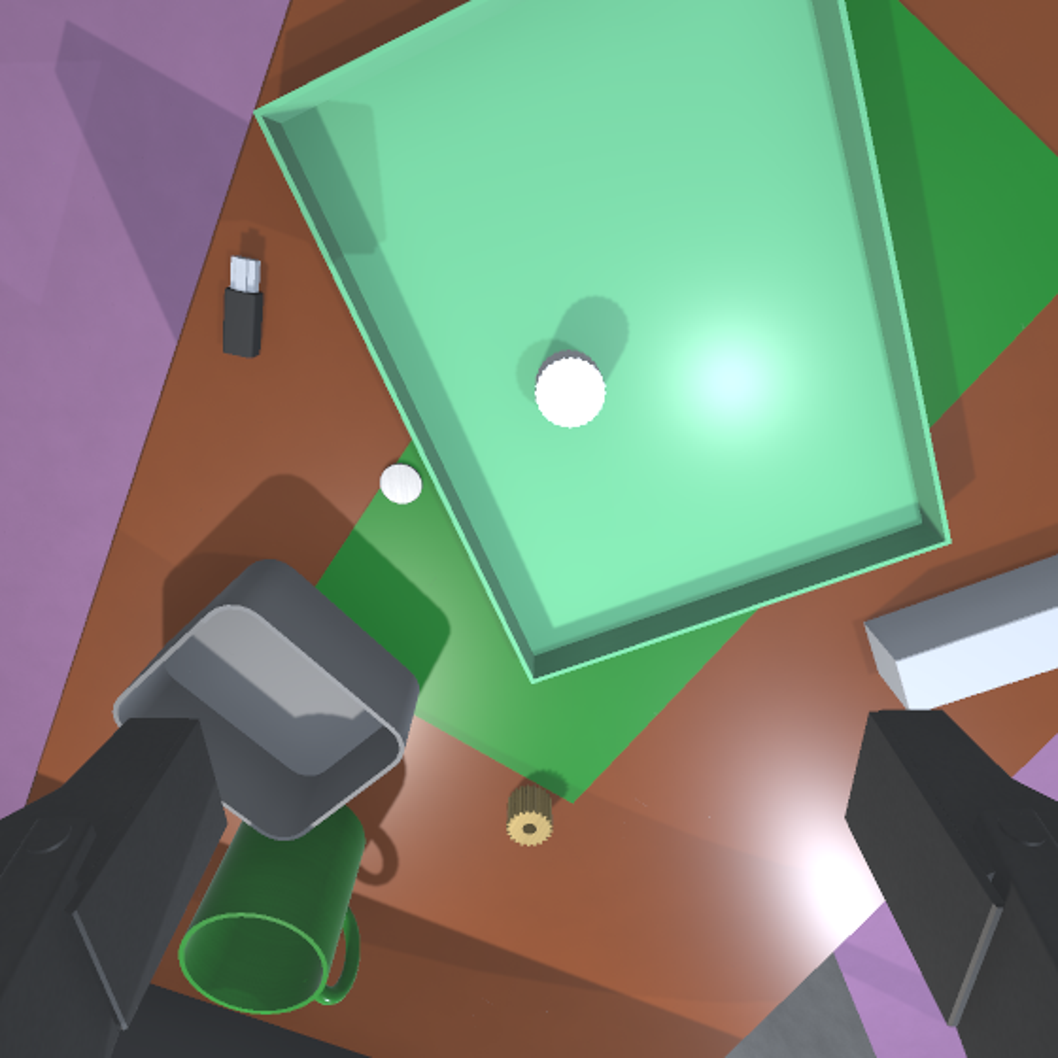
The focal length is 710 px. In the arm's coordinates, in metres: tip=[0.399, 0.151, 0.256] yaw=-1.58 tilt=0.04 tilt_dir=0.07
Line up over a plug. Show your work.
Plug: at (242, 308)
Where the gripper would land: (536, 401)
Error right in the picture ≈ -0.142 m
Error up in the picture ≈ 0.045 m
Picture right, in the arm's axes = (cos(yaw), sin(yaw)) = (cos(-1.58), sin(-1.58)) = (-0.009, -1.000)
Picture up, in the arm's axes = (-sin(yaw), cos(yaw)) = (1.000, -0.009)
Move = error right × picture right + error up × picture up = -0.142 × (-0.009, -1.000) + 0.045 × (1.000, -0.009) = (0.046, 0.142) m
New position = tip + move = (0.399, 0.151) + (0.046, 0.142) = (0.445, 0.293) m
Distance to move = √(0.046² + 0.142²) = 0.149 m
Already lined up (within 0.02 m)? 0.149 ≥ 0.02, so no
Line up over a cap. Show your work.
Cap: at (569, 388)
Where the gripper would land: (536, 401)
Error right in the picture ≈ 0.016 m
Error up in the picture ≈ 0.006 m
Picture right, in the arm's axes = (cos(yaw), sin(yaw)) = (cos(-1.58), sin(-1.58)) = (-0.009, -1.000)
Picture up, in the arm's axes = (-sin(yaw), cos(yaw)) = (1.000, -0.009)
Move = error right × picture right + error up × picture up = 0.016 × (-0.009, -1.000) + 0.006 × (1.000, -0.009) = (0.006, -0.016) m
New position = tip + move = (0.399, 0.151) + (0.006, -0.016) = (0.405, 0.135) m
Distance to move = √(0.006² + (-0.016)²) = 0.017 m
Already lined up (within 0.02 m)? 0.017 < 0.02, so yes
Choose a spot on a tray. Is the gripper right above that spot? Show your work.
Tray: at (647, 261)
Where the gripper would land: (536, 401)
Error right in the picture ≈ 0.054 m
Error up in the picture ≈ 0.063 m
Picture right, in the arm's axes = (cos(yaw), sin(yaw)) = (cos(-1.58), sin(-1.58)) = (-0.009, -1.000)
Picture up, in the arm's axes = (-sin(yaw), cos(yaw)) = (1.000, -0.009)
Move = error right × picture right + error up × picture up = 0.054 × (-0.009, -1.000) + 0.063 × (1.000, -0.009) = (0.063, -0.055) m
New position = tip + move = (0.399, 0.151) + (0.063, -0.055) = (0.462, 0.096) m
Distance to move = √(0.063² + (-0.055)²) = 0.084 m
Lined up (within 0.02 m)? 0.084 ≥ 0.02, so no
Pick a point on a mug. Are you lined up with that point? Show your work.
Mug: at (288, 896)
Where the gripper would land: (536, 401)
Error right in the picture ≈ -0.147 m
Error up in the picture ≈ -0.273 m
Picture right, in the arm's axes = (cos(yaw), sin(yaw)) = (cos(-1.58), sin(-1.58)) = (-0.009, -1.000)
Picture up, in the arm's axes = (-sin(yaw), cos(yaw)) = (1.000, -0.009)
Move = error right × picture right + error up × picture up = -0.147 × (-0.009, -1.000) + (-0.273) × (1.000, -0.009) = (-0.272, 0.149) m
New position = tip + move = (0.399, 0.151) + (-0.272, 0.149) = (0.127, 0.300) m
Distance to move = √((-0.272)² + 0.149²) = 0.310 m
Lined up (within 0.02 m)? 0.310 ≥ 0.02, so no
